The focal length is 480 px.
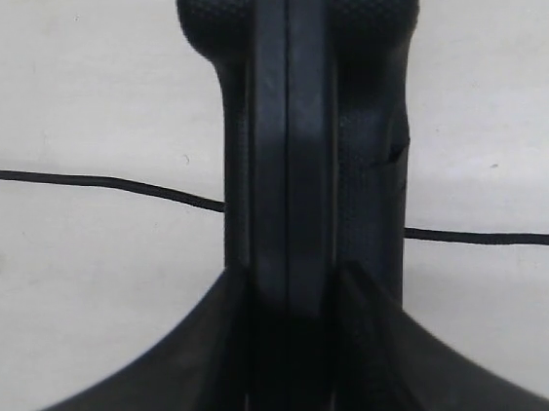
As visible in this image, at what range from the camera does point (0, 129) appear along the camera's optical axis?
36.6 centimetres

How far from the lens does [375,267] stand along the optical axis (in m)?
0.144

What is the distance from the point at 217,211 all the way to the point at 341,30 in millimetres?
236

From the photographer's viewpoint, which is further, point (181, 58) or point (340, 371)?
point (181, 58)

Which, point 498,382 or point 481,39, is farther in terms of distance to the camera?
point 481,39

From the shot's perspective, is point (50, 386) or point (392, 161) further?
point (50, 386)

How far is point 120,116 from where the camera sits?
34.8cm

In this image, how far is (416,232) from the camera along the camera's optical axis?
313 mm

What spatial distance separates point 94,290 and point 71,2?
21.2 centimetres

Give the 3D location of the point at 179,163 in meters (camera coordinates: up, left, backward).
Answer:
(0.030, 0.067, -0.342)

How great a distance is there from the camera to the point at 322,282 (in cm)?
11.0

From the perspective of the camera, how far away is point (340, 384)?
0.366 feet

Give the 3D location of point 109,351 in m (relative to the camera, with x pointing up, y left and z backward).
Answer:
(-0.106, 0.120, -0.357)

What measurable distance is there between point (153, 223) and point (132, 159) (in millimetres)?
49

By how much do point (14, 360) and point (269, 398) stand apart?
13.09 inches

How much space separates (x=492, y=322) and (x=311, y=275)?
0.245 meters

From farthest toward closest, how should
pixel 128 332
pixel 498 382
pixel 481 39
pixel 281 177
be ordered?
pixel 128 332 → pixel 481 39 → pixel 281 177 → pixel 498 382

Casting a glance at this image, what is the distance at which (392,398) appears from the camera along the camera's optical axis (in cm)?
6.7

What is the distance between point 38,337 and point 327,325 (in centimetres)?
32.6

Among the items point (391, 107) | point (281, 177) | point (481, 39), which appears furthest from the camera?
point (481, 39)

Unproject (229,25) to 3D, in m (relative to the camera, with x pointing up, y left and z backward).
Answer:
(0.043, 0.011, -0.115)

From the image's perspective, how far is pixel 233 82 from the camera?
0.133 m

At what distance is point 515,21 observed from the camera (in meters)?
0.299
